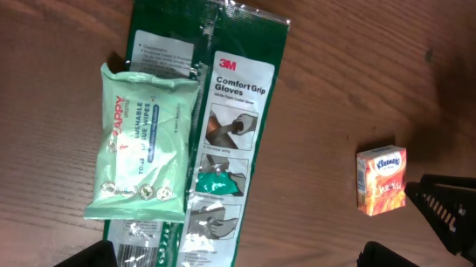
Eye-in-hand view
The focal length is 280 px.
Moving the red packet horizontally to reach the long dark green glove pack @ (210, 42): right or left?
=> left
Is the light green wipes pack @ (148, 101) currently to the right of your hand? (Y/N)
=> N.
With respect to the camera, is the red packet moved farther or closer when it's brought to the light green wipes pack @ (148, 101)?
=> closer
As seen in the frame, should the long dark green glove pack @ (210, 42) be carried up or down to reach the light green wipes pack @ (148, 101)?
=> down
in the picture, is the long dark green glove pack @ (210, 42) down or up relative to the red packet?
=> up
